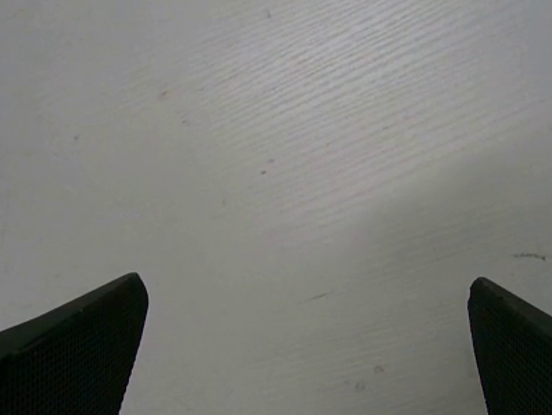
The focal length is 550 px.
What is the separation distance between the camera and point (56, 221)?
36.0 centimetres

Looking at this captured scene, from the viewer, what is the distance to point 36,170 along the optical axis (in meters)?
0.362

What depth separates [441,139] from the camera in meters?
0.277

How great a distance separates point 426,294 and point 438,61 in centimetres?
12.2

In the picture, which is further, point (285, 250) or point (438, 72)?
point (285, 250)

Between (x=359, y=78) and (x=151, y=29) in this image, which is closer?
(x=359, y=78)

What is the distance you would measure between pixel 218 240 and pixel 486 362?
215 millimetres

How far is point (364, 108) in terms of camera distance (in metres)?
0.290

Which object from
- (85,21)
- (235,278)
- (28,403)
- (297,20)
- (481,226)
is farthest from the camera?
(85,21)

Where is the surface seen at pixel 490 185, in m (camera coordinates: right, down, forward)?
(0.110, -0.011, 0.270)

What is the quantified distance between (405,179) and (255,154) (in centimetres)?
8.6

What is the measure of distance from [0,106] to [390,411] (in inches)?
12.14

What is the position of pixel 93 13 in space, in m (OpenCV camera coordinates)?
(-0.109, -0.117, 0.342)

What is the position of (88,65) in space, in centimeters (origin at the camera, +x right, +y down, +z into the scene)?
(-11.3, -8.6, 34.5)

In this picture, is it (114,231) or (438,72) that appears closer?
(438,72)

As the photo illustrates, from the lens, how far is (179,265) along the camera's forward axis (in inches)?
13.10

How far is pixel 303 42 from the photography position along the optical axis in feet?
0.981

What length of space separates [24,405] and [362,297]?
22.2 centimetres

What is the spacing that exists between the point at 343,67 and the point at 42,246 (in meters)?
0.224

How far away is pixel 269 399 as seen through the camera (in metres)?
0.319

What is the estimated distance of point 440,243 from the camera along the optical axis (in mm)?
280

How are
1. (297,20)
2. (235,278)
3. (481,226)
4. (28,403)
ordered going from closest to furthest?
(28,403) < (481,226) < (297,20) < (235,278)

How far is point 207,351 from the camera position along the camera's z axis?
33.1 cm
